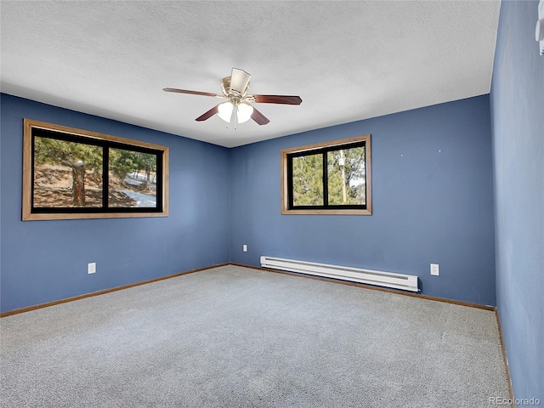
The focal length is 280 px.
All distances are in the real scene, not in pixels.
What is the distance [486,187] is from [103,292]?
4604mm

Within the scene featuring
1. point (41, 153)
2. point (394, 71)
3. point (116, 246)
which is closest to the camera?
point (394, 71)

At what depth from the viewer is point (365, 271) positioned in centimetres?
370

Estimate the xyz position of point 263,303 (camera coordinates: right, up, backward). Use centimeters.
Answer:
(-10, -111, -316)

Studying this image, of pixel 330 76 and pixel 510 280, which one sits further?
pixel 330 76

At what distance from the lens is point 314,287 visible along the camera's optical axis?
3744 millimetres

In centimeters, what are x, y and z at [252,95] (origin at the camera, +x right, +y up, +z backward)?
(-18, 96, -251)

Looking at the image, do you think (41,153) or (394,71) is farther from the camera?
(41,153)

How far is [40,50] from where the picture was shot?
210 cm

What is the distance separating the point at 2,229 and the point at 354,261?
403 cm

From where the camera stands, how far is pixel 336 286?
3818mm

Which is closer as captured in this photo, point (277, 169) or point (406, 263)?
point (406, 263)

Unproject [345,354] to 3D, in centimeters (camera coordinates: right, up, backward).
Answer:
(53, -108, -203)

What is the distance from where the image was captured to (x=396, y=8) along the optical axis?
5.62 feet

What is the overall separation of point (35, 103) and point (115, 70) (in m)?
1.40

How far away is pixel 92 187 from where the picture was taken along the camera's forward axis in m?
3.58

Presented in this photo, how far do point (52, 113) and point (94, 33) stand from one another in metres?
1.82

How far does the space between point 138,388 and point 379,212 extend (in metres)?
3.12

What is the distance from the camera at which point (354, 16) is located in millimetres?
1771

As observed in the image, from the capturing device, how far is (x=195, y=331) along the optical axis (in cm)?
241

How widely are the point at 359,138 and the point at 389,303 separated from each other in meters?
2.11

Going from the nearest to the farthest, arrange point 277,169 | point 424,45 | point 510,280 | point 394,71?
1. point 510,280
2. point 424,45
3. point 394,71
4. point 277,169

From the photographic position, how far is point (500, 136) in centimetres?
200
